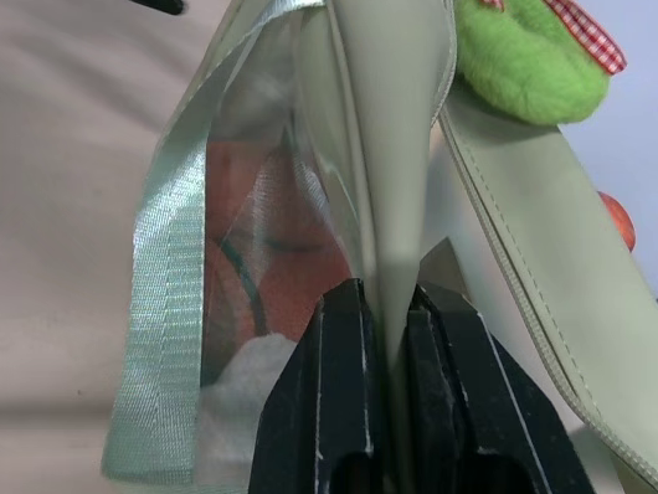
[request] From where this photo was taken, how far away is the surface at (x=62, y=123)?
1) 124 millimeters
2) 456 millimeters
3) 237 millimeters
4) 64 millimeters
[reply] 3)
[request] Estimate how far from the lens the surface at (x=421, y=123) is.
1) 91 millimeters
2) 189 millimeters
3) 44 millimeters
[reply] 1)
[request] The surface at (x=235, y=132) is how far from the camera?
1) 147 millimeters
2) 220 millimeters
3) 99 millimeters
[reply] 1)
